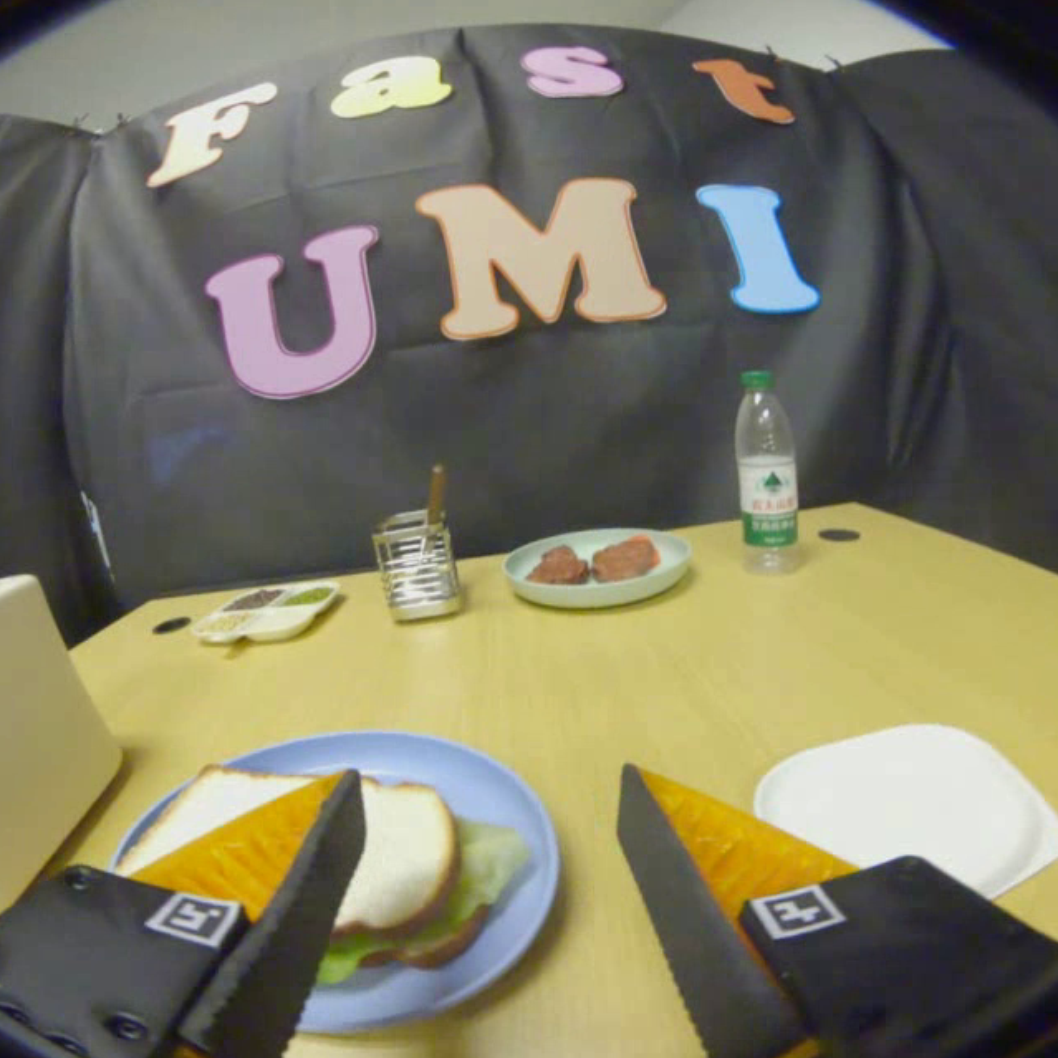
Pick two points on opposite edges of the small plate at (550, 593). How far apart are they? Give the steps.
Physical size ≈ 20.7 cm
Edges: (508, 578), (689, 558)
Apparent size = √((689 − 508)² + (578 − 558)²) = 182 px
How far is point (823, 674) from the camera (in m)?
0.34
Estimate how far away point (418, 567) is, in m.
0.57
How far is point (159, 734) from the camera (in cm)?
37.4
